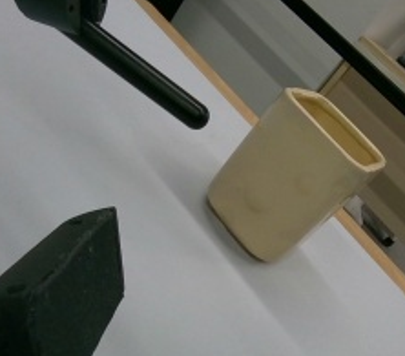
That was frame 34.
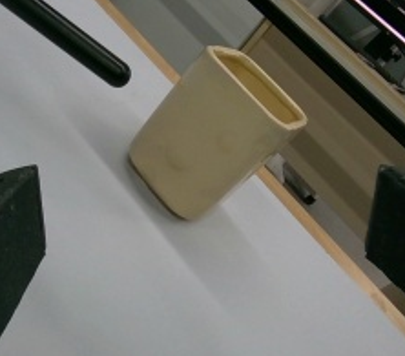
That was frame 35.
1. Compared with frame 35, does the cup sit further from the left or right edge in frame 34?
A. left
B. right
A
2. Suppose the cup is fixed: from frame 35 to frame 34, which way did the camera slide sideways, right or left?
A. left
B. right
A
